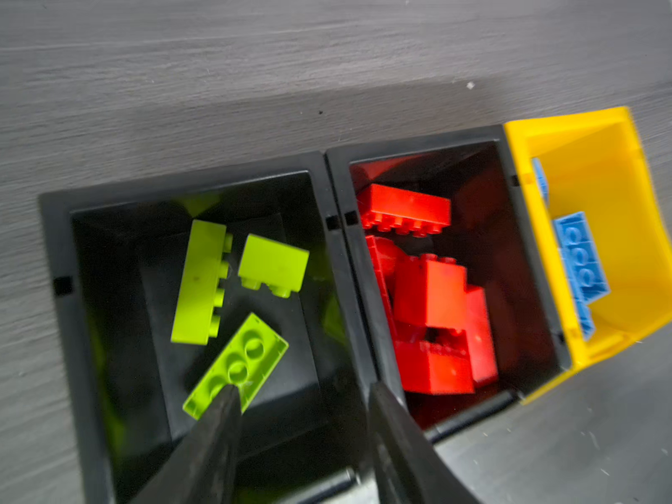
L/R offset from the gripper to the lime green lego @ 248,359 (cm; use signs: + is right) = -3
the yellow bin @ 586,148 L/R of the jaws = right
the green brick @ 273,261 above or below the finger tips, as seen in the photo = above
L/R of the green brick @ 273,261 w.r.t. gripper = left
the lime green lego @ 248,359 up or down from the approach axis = down
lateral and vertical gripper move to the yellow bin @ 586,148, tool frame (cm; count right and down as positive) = (23, -5)
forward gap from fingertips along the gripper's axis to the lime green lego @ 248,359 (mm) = 67
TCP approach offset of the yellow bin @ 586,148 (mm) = 166
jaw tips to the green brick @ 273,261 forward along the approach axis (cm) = 6
